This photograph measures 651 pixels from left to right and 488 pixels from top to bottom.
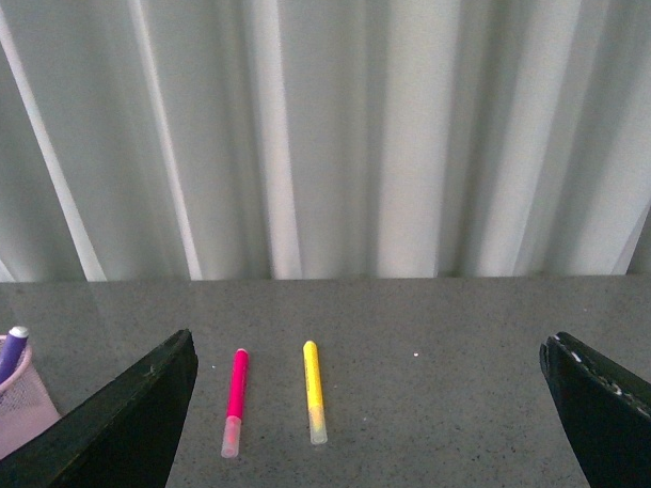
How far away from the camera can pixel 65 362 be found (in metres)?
0.509

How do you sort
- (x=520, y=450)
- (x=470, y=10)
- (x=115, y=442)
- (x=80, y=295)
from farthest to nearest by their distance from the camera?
(x=80, y=295), (x=470, y=10), (x=520, y=450), (x=115, y=442)

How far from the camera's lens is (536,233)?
635mm

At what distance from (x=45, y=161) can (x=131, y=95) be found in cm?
14.0

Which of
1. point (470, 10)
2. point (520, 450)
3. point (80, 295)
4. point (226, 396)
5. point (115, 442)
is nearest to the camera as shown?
point (115, 442)

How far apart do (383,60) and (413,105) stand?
6.6cm

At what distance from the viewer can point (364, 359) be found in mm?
500

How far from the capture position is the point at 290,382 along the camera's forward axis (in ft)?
1.545

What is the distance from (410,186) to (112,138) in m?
0.416

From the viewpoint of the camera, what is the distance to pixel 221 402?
449mm

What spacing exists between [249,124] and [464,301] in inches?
15.17

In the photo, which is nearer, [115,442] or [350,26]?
[115,442]

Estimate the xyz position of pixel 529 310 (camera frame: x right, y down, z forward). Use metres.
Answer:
(0.280, 0.091, 0.576)

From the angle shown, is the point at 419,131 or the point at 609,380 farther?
the point at 419,131

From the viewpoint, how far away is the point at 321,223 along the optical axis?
2.074ft

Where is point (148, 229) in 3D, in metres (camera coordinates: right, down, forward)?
(-0.280, -0.023, 0.674)

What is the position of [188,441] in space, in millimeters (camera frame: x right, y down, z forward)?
(-133, 191, 407)

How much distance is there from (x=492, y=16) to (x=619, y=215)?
0.333 metres

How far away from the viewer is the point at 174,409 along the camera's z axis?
0.089 m

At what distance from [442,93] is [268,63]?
0.213 metres

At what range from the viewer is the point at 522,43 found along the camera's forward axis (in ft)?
1.657

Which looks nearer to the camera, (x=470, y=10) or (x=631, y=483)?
(x=631, y=483)

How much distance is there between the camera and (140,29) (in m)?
0.477
